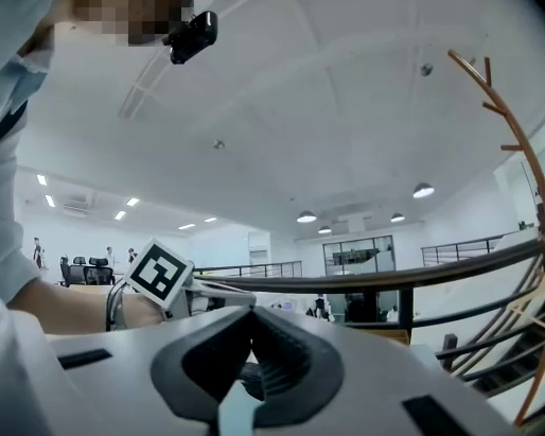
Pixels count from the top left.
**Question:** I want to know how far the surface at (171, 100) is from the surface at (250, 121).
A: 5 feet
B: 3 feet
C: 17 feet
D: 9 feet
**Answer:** A

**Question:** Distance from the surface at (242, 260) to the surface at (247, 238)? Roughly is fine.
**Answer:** 3 feet

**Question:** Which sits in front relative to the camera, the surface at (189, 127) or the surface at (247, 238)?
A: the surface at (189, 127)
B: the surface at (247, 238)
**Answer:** A

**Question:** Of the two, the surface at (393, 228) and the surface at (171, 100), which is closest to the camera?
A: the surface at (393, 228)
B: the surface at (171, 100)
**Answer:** B

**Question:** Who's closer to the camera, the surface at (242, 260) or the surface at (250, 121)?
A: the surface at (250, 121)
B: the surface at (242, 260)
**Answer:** A

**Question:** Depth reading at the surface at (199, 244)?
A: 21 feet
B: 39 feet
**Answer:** A

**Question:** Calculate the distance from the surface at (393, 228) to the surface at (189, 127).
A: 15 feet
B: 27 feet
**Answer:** B

